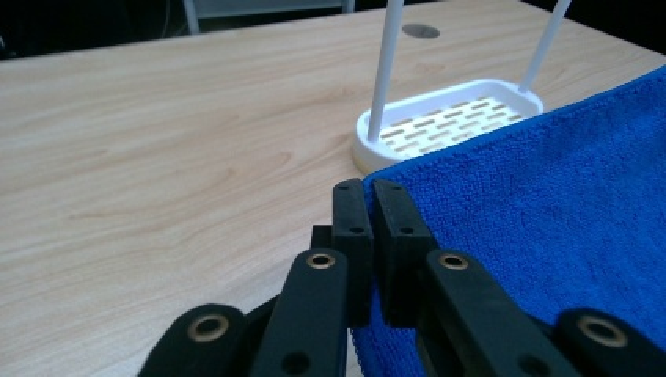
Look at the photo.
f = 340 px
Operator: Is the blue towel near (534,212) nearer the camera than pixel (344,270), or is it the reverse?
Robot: Pixel (344,270).
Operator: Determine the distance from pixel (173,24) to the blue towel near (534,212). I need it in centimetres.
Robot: 194.6cm.
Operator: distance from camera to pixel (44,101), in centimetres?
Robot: 28.1cm.
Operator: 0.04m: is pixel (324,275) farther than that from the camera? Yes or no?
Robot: Yes.
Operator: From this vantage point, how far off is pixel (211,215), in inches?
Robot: 8.3in.
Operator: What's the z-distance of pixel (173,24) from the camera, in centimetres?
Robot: 168.0cm.
